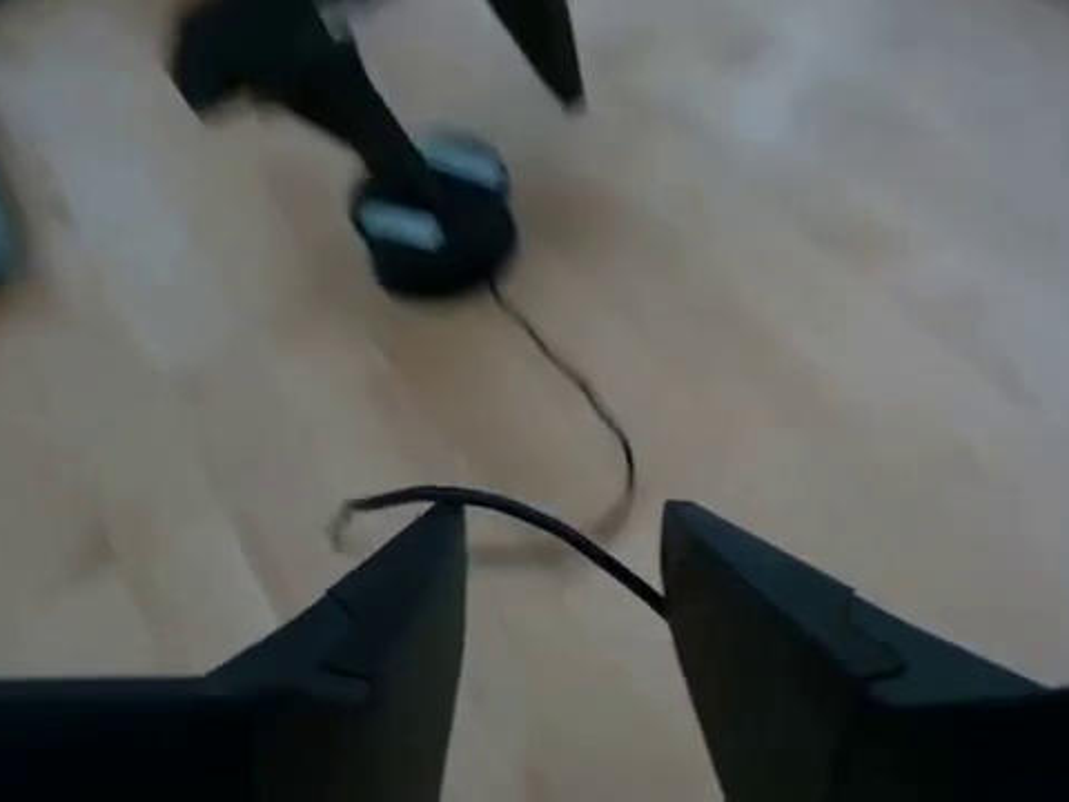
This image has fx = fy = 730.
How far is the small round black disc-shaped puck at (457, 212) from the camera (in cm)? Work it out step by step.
Physical span ≈ 6.3 cm
Endpoints: (370, 250), (507, 192)
Span in pixels = sqrt((507 - 370)^2 + (250 - 192)^2) = 149 px
Depth = focal length * physical span / span in pixels = 730 * 6.3 / 149 = 30.9 cm
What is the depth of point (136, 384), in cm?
31.9
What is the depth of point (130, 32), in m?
0.454
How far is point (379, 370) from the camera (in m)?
0.306
